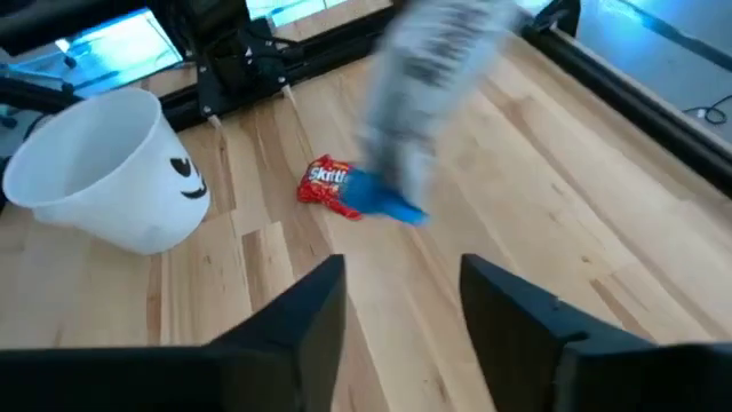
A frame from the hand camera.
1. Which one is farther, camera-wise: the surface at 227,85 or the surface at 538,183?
The surface at 227,85, it's more distant.
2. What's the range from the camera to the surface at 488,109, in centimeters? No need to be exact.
Approximately 42 cm.
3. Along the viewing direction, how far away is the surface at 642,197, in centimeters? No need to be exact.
Around 32 cm.
